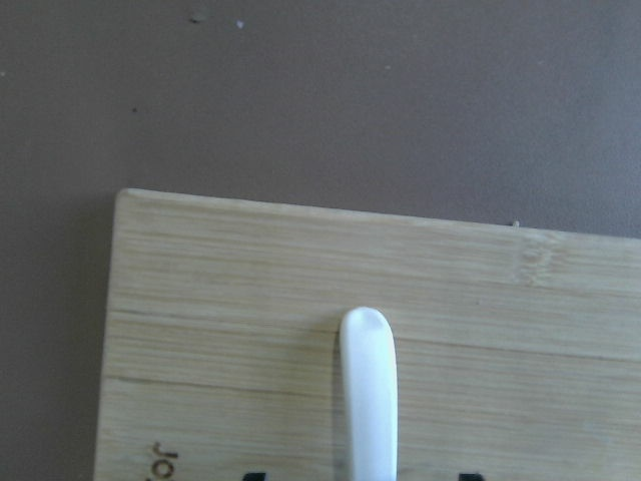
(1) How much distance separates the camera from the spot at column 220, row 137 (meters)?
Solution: I'd say 0.171 meters.
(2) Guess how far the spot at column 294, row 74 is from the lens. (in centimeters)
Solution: 17.0 centimeters.
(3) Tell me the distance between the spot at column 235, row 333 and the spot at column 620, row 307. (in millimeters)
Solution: The distance is about 132 millimeters.
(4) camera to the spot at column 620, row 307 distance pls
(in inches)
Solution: About 6.2 inches.
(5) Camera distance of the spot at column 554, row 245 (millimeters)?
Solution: 158 millimeters or so.
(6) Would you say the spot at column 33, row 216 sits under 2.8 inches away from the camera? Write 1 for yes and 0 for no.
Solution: 0
